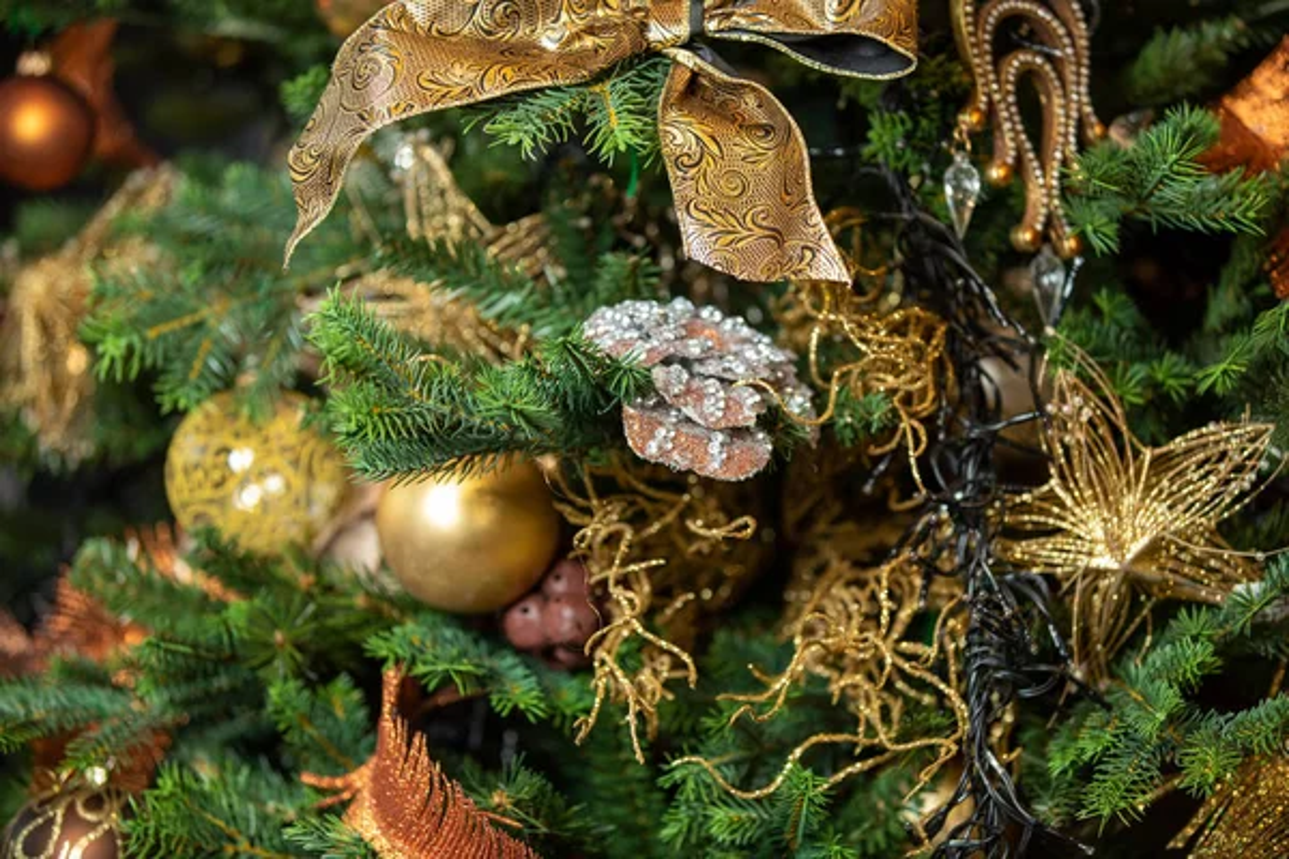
> Measure how far the spot at pixel x=516, y=48 and the pinecone ornament at x=699, y=385 are from each other.
[a] 3.9 in
[b] 6.3 in
[c] 1.5 in
[d] 2.4 in
[b]
> So how far away from us is the pinecone ornament at x=699, y=385 in this picture?
[a] 32.0 in
[b] 8.5 in
[c] 16.5 in
[a]
> Would you say the spot at pixel x=516, y=48 lies more than 20 in from where the camera is?
[a] No
[b] Yes
[b]
> Work out how far the spot at pixel x=1199, y=561 is from the camera's viewpoint.
[a] 33.6 in
[b] 17.7 in
[c] 120.9 in
[d] 63.7 in
[a]
> Compute the depth of the spot at pixel x=1101, y=621 in camera coordinates.
[a] 11.5 in
[b] 6.7 in
[c] 19.7 in
[d] 33.9 in
[d]
> Could you check if the spot at pixel x=1212, y=477 is closer to the camera than 61 in?
[a] Yes
[b] No
[a]
